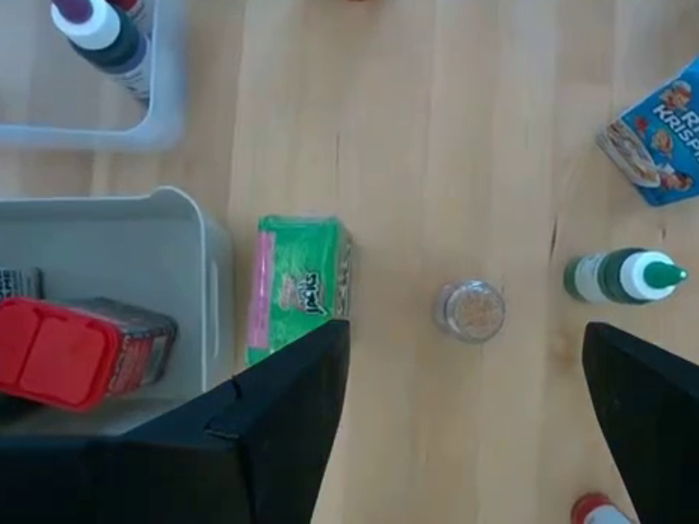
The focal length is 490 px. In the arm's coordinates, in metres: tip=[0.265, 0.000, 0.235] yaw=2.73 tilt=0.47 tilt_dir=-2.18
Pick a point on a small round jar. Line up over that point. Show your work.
Small round jar: at (471, 308)
Spot straight below the gripper: (402, 320)
Error right in the picture ≈ 0.039 m
Error up in the picture ≈ 0.008 m
Picture right, in the arm's axes = (cos(yaw), sin(yaw)) = (cos(2.73), sin(2.73)) = (-0.916, 0.400)
Picture up, in the arm's axes = (-sin(yaw), cos(yaw)) = (-0.400, -0.916)
Move = error right · picture right + error up · picture up = 0.039 · (-0.916, 0.400) + 0.008 · (-0.400, -0.916) = (-0.039, 0.008) m
Goal = tip + move = (0.265, 0.000) + (-0.039, 0.008) = (0.226, 0.008) m
Distance to move = √((-0.039)² + 0.008²) = 0.040 m
Lined up already (within 0.02 m)? 0.040 ≥ 0.02, so no
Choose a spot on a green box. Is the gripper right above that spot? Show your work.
Green box: at (298, 284)
Spot straight below the gripper: (402, 320)
Error right in the picture ≈ -0.055 m
Error up in the picture ≈ 0.019 m
Picture right, in the arm's axes = (cos(yaw), sin(yaw)) = (cos(2.73), sin(2.73)) = (-0.916, 0.400)
Picture up, in the arm's axes = (-sin(yaw), cos(yaw)) = (-0.400, -0.916)
Move = error right · picture right + error up · picture up = -0.055 · (-0.916, 0.400) + 0.019 · (-0.400, -0.916) = (0.043, -0.039) m
Goal = tip + move = (0.265, 0.000) + (0.043, -0.039) = (0.308, -0.039) m
Distance to move = √(0.043² + (-0.039)²) = 0.058 m
Lined up (within 0.02 m)? 0.058 ≥ 0.02, so no
